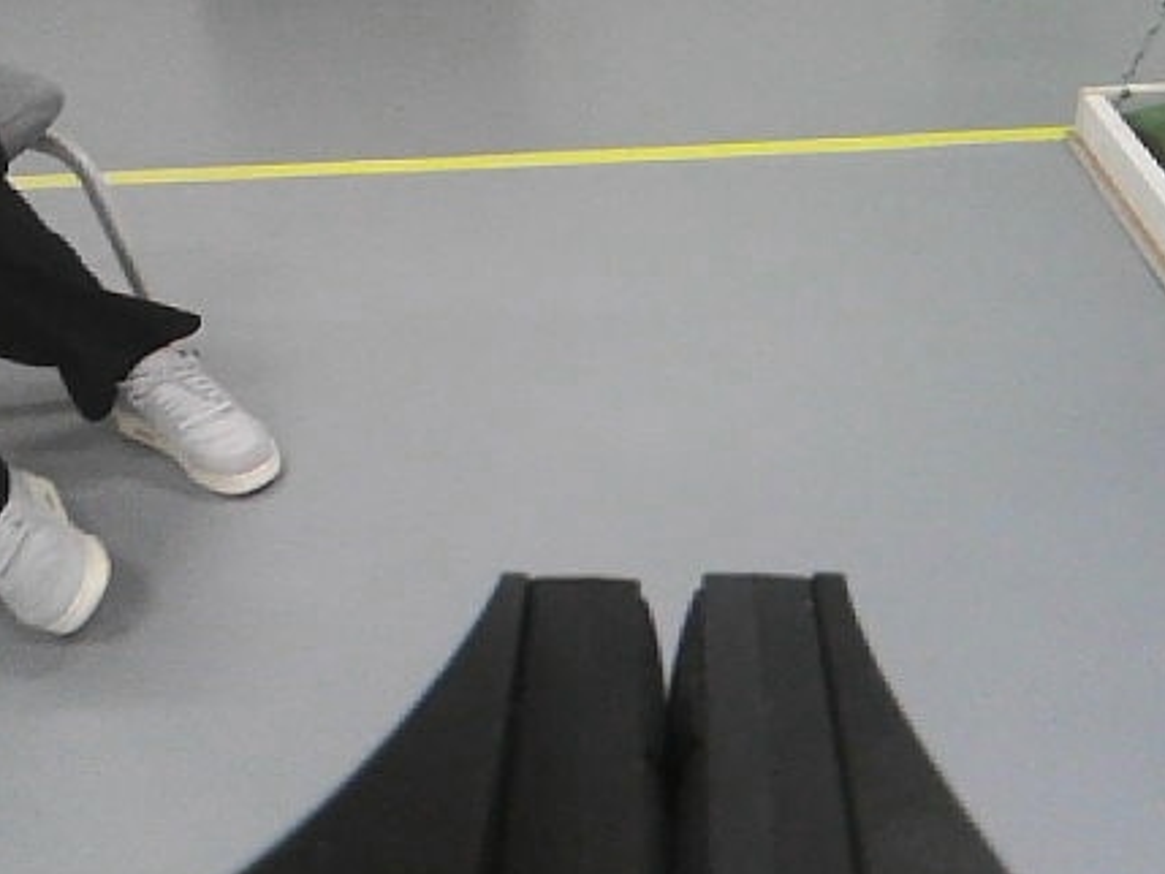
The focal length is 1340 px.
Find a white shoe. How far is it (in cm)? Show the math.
Location: (175, 405)
Edge pixels: (136, 369), (252, 491)
Span in the image = sqrt((252 - 136)**2 + (491 - 369)**2) = 168 px
True span ~ 20.6 cm
Depth = focal length * true span / span in the image = 1340 * 20.6 / 168 = 164.3 cm
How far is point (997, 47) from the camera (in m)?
2.678
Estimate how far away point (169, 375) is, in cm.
160.9
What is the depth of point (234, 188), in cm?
230.3
